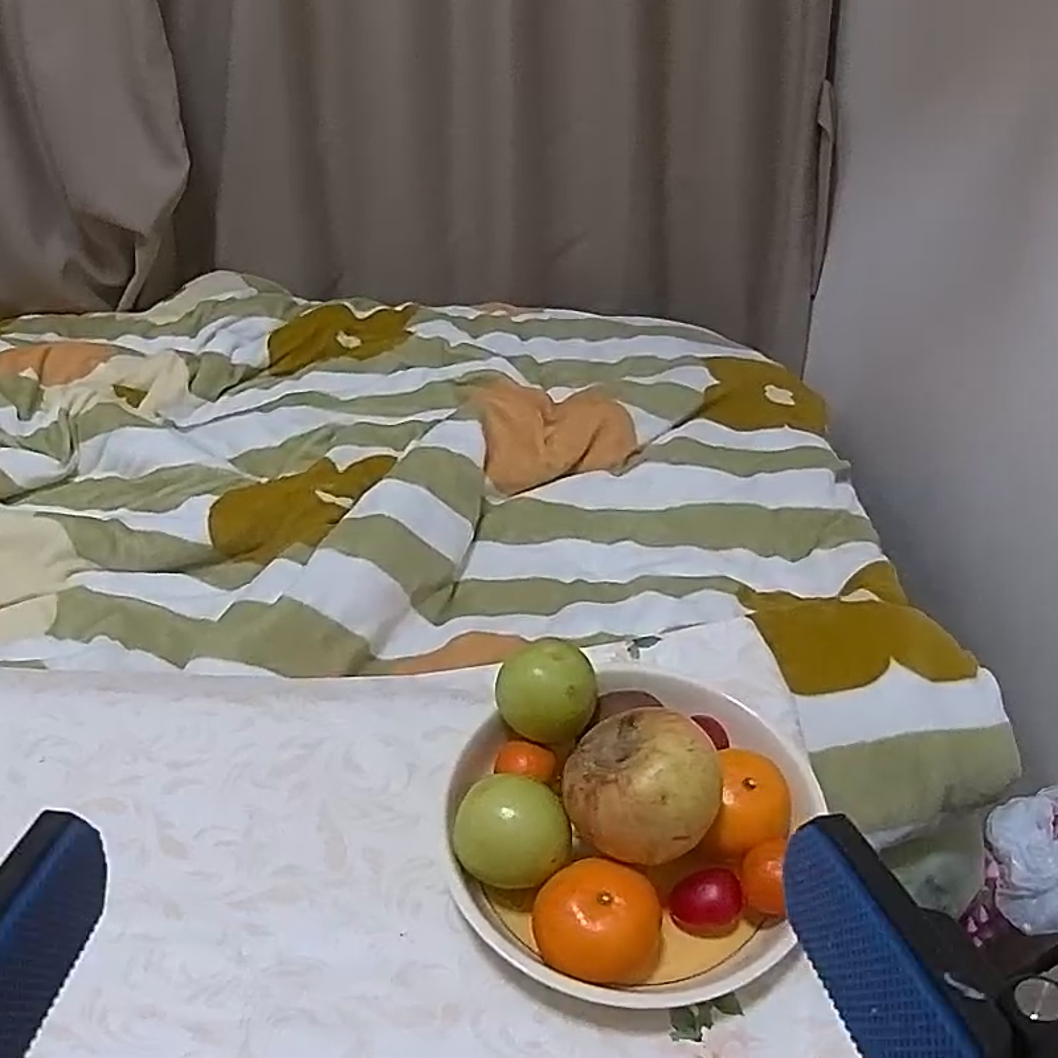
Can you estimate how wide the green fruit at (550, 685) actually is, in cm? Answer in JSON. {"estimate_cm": 5.0}
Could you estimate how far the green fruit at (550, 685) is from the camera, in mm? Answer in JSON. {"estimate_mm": 395}
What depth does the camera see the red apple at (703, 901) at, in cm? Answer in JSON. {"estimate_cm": 35.0}
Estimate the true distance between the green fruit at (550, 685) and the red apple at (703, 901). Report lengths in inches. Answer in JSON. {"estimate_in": 5.1}
